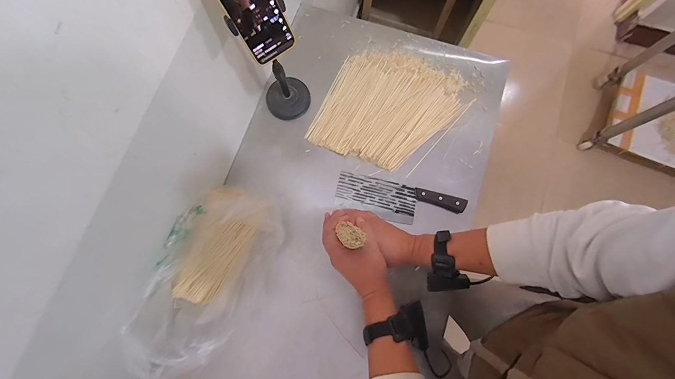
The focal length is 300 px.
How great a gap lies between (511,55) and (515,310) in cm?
172.2

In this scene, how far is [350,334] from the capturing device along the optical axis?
0.649 meters

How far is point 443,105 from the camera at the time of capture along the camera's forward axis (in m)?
0.750

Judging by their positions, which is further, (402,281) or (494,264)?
(402,281)

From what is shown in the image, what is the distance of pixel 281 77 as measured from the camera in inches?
25.78

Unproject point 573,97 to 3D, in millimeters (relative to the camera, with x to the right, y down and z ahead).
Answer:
(1329, -515, 1660)

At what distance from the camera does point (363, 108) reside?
0.745 m

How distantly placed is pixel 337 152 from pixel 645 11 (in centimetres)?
223.8

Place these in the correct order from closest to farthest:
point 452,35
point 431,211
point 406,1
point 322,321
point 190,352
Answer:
point 190,352, point 322,321, point 431,211, point 406,1, point 452,35

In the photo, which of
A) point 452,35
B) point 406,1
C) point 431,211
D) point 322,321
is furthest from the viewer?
point 452,35

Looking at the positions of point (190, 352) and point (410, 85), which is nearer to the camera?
point (190, 352)

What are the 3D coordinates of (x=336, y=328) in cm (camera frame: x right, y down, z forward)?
(-0.2, 30.7, 65.1)

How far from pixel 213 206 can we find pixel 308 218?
20.8cm

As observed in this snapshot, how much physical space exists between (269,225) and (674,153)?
1945mm

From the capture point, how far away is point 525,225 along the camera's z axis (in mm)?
419

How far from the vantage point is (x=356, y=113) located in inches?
29.29

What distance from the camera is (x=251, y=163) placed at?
725 mm

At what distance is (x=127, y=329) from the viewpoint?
19.03 inches

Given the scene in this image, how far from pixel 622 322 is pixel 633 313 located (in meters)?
0.010

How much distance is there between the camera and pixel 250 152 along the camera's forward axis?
2.412 feet

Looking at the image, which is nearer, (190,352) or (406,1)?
(190,352)

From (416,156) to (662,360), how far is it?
565mm

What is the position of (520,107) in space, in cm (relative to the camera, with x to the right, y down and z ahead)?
(104.0, -46.4, 167.8)
